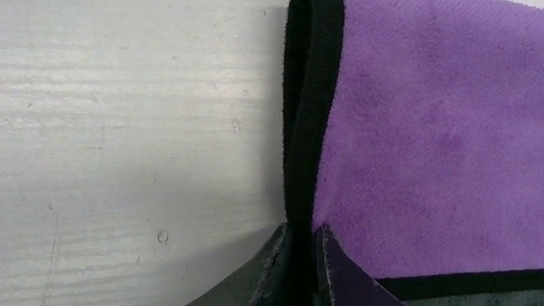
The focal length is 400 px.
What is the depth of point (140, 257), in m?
0.136
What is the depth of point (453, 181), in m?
0.167
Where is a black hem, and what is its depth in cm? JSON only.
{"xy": [316, 8], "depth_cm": 13.6}
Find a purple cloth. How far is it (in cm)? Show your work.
Pixel: (486, 146)
Edge pixels: (476, 272), (505, 2)
Size in pixels = √((505 - 476)² + (272 - 2)²) = 272 px
Physical size ≈ 11.5 cm
Distance = focal length · physical size / size in pixels = 400 · 11.5 / 272 = 16.9 cm
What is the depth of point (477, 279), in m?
0.173
